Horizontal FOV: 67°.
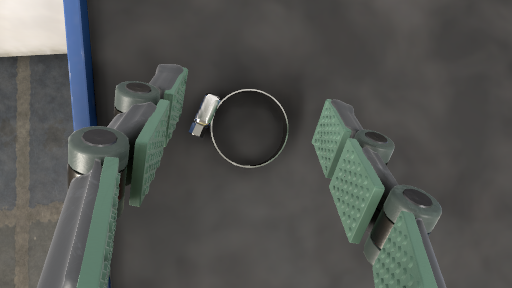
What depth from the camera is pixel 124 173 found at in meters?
0.112

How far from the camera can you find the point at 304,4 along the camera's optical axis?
0.224m

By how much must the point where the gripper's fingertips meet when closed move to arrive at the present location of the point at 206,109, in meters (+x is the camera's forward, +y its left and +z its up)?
(0.032, 0.025, 0.009)

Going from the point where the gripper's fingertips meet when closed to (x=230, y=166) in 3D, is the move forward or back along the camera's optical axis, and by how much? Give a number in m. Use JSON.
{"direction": "forward", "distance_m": 0.045}

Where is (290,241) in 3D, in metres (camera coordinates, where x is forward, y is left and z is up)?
(0.218, -0.019, -0.055)

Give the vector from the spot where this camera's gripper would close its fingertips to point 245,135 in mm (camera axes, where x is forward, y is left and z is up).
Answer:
(46, 5, -4)

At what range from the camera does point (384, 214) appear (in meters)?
0.122

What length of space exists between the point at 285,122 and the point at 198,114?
4.8cm

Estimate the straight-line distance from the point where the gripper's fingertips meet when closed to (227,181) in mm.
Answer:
55

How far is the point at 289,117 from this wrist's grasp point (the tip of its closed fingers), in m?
0.055

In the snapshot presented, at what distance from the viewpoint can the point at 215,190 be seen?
213 mm

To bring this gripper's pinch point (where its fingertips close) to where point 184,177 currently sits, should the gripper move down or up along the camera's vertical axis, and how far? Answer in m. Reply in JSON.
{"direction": "down", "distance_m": 0.027}

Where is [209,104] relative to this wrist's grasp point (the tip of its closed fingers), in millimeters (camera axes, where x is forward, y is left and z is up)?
(32, 23, 12)

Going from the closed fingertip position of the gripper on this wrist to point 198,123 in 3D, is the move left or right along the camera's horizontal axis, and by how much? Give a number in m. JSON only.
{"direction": "left", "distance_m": 0.029}

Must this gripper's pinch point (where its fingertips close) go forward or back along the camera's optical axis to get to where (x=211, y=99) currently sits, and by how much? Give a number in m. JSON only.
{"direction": "forward", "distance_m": 0.032}

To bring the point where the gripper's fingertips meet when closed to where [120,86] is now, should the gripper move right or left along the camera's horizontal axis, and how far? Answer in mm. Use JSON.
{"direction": "left", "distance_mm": 48}

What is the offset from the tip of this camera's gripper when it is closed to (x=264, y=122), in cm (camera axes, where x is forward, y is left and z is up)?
(4.8, -0.6, 0.4)

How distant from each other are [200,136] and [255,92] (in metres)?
0.039

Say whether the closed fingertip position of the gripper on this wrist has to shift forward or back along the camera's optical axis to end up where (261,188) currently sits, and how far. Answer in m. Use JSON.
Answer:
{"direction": "forward", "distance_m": 0.047}

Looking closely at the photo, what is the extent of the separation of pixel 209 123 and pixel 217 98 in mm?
14
